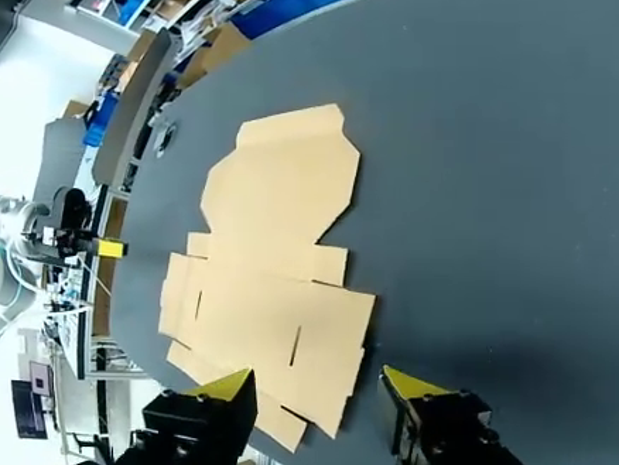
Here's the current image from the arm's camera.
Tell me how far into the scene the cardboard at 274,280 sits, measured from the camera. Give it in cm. 33.4 cm.
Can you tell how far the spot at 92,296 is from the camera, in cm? 111.9 cm.
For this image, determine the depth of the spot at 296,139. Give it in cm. 37.8 cm.
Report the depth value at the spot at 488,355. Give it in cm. 18.7 cm.
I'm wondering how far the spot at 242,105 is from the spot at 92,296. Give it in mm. 1215 mm.
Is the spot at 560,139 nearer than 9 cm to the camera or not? No.
